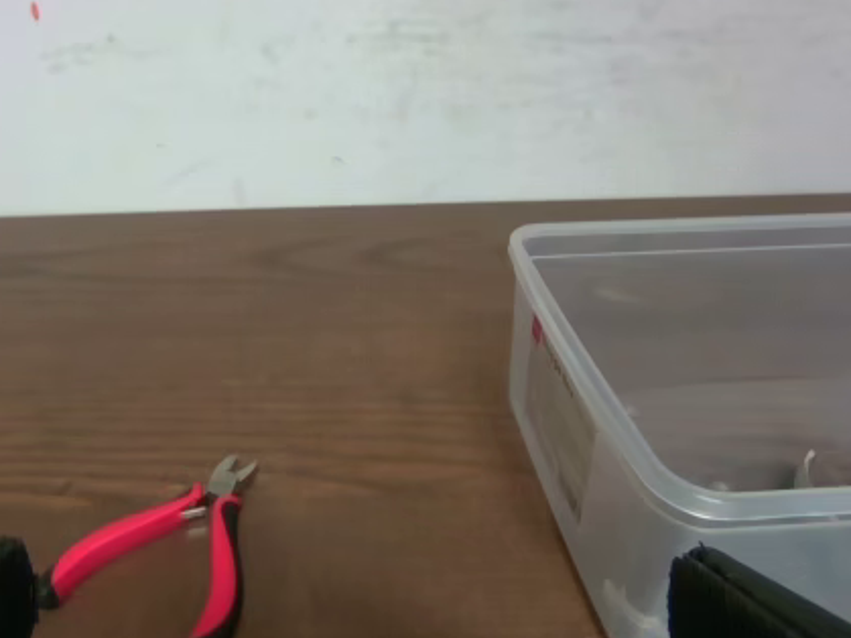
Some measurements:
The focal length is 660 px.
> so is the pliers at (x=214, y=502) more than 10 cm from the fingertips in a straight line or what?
Yes.
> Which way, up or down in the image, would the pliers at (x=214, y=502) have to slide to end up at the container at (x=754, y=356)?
Up.
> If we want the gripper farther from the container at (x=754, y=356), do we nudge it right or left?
Left.
